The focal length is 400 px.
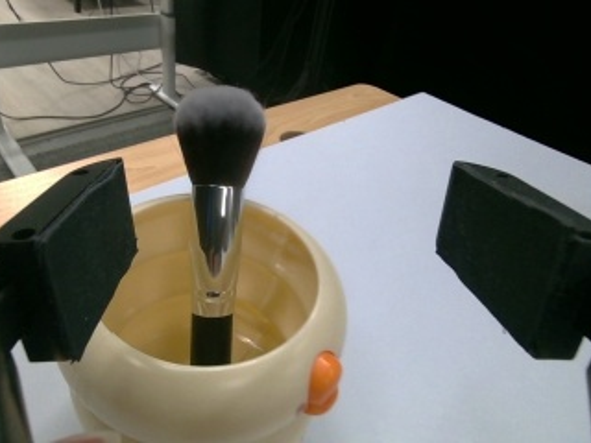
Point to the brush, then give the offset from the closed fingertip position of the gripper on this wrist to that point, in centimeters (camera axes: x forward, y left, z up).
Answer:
(218,139), offset (2.3, 2.2, 2.3)

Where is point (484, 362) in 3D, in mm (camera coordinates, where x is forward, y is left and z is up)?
(250, -114, -85)

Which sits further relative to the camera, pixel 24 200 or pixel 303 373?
pixel 24 200

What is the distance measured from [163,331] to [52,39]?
170.5cm

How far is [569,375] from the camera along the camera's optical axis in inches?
10.03

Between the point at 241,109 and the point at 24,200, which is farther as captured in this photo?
the point at 24,200

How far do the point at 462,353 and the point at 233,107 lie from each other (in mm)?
209

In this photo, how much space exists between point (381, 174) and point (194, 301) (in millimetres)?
299

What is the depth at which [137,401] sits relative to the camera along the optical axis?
0.344ft

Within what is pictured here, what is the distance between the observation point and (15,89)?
5.945 feet

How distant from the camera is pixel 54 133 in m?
1.591

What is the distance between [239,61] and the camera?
1.880 meters

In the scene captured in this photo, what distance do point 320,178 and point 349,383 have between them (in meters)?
0.207

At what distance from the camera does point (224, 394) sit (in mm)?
108

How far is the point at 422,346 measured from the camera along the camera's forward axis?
0.826 ft

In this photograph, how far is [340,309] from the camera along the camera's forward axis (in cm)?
14.4

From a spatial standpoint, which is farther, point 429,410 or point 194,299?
point 429,410

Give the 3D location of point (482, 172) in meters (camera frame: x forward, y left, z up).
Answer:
(0.098, -0.044, 0.012)
